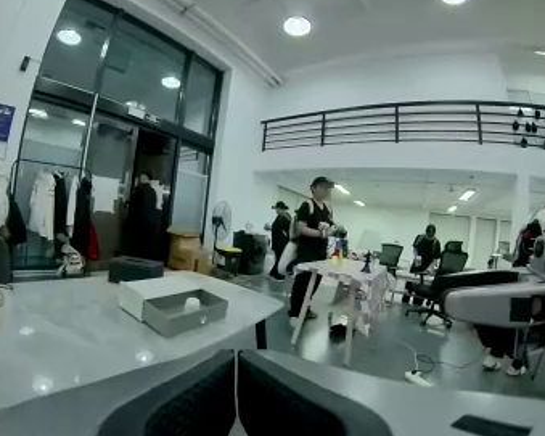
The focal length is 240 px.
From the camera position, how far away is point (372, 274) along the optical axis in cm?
197.2

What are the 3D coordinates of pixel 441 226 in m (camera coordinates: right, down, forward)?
(5.257, 0.184, 7.039)

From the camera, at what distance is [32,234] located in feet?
7.612

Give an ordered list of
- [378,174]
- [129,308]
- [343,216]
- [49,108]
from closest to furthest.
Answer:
[129,308] < [49,108] < [378,174] < [343,216]

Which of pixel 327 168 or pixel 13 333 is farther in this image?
pixel 327 168

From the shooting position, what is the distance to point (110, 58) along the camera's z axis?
9.803 ft

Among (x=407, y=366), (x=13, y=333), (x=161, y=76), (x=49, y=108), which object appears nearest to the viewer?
(x=13, y=333)

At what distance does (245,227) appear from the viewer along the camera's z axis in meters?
5.562

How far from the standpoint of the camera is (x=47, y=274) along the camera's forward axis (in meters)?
2.390

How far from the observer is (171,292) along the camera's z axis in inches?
25.95

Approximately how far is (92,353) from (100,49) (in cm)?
444.9

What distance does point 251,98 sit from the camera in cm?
552.7

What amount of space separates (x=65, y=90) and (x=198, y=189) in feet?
9.862

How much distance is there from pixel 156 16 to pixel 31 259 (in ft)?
14.445

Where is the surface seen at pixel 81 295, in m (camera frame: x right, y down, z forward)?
(-0.622, 0.252, 0.626)

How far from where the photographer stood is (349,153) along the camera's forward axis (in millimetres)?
4719

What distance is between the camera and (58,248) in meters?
2.688

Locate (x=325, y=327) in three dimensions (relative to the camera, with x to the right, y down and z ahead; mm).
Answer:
(620, 1213, 2595)

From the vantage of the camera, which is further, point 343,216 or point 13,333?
point 343,216

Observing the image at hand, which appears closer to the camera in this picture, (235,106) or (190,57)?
(190,57)

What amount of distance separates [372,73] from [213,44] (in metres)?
3.327

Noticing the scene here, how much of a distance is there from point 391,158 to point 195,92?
402.8cm

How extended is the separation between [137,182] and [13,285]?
3.471 metres
